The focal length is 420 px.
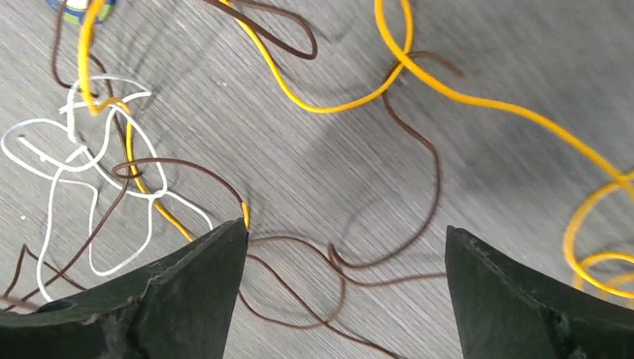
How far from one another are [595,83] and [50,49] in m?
0.23

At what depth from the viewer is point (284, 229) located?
20.8 centimetres

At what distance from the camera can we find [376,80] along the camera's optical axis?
0.16 metres

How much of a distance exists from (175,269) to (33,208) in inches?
8.78

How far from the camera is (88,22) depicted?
18.2cm

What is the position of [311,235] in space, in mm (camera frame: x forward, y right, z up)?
(204, -2, -27)

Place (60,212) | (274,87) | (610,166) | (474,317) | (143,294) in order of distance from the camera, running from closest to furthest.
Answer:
(143,294), (474,317), (610,166), (274,87), (60,212)

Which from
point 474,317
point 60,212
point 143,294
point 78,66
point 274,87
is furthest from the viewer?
point 60,212

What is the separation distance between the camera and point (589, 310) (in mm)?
70

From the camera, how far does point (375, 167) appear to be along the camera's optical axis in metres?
0.17

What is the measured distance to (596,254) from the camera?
15.6 centimetres

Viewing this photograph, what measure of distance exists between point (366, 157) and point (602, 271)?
0.11m

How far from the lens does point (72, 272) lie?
0.29m

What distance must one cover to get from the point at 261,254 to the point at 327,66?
108 millimetres

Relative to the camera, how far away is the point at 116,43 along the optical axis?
0.624 feet

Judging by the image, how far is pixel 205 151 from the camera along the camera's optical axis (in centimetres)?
20.2

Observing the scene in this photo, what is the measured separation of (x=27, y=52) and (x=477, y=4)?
20.5cm

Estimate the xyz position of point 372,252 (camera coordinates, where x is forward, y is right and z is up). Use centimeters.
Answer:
(19.6, 2.6, -3.5)

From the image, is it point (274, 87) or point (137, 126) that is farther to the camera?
point (137, 126)

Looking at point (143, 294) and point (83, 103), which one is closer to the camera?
point (143, 294)

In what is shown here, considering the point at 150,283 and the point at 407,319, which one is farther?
the point at 407,319

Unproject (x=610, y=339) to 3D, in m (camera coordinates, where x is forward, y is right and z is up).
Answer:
(0.052, 0.039, -0.021)

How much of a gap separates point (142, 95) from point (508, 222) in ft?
0.56
